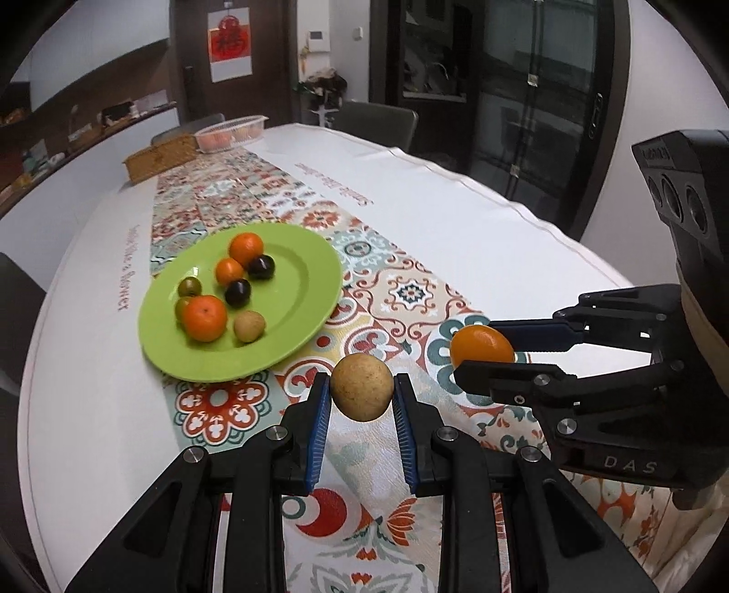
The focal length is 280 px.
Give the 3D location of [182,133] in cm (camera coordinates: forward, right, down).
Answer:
(67.4, -61.4, -60.5)

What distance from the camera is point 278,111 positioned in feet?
6.172

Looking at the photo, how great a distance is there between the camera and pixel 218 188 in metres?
0.486

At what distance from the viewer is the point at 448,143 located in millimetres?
2162

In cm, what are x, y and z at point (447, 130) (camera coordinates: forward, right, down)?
(204.7, 76.6, -160.5)

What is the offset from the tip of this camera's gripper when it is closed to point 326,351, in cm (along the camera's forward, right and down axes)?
(9.7, -2.8, -0.1)

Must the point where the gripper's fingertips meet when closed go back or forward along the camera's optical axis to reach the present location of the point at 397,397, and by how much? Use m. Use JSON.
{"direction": "back", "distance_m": 0.025}

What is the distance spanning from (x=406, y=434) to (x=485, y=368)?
0.196 ft

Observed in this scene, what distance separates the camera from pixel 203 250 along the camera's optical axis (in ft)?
0.987

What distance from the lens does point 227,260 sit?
10.22 inches

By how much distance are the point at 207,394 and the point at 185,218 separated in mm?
361

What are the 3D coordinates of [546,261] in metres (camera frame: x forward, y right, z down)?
(0.325, 0.258, -0.068)

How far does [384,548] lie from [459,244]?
13.14 inches

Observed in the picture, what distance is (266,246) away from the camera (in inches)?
12.34

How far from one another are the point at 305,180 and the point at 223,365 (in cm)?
40.7

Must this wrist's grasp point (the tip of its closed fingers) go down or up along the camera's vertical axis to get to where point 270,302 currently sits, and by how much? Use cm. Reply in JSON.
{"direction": "up", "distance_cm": 4.2}

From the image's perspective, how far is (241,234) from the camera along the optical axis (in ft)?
0.920

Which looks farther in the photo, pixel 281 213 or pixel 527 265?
pixel 281 213

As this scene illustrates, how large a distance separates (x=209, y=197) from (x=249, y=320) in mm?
391

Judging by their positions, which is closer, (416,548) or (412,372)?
(416,548)

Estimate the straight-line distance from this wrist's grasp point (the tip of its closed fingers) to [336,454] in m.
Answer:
0.076

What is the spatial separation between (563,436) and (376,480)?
128 millimetres

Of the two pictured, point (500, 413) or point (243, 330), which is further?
point (243, 330)

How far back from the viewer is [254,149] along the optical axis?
0.691 m

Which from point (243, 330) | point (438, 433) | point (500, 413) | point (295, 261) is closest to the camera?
point (438, 433)

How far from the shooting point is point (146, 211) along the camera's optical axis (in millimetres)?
451

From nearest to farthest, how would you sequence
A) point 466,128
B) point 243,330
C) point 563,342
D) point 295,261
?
point 563,342 < point 243,330 < point 295,261 < point 466,128
